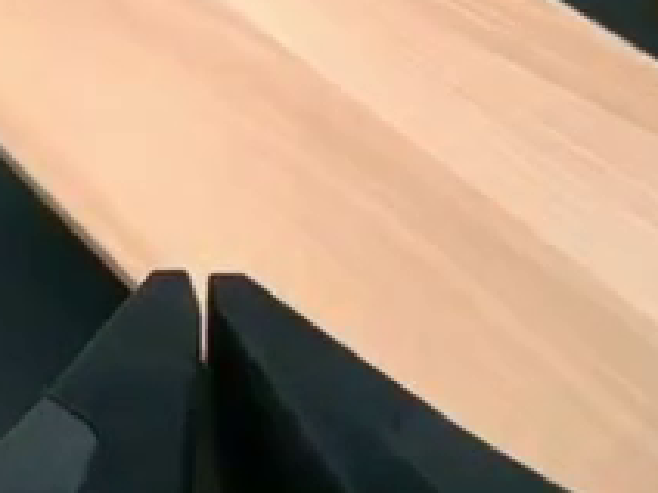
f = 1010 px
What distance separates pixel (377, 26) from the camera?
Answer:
39.7 cm
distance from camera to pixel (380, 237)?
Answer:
35.2 cm
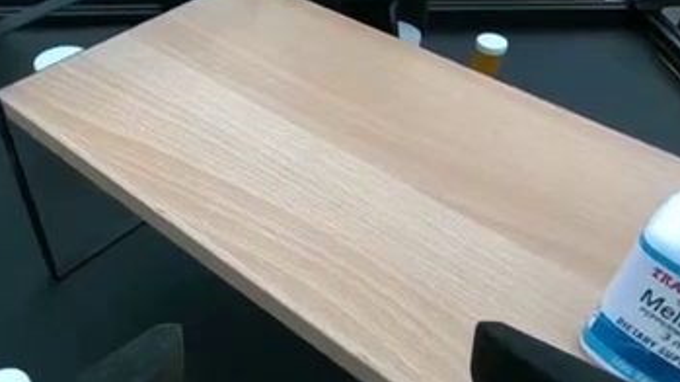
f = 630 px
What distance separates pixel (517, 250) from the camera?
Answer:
26.8 cm
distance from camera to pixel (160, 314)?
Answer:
39.9 cm
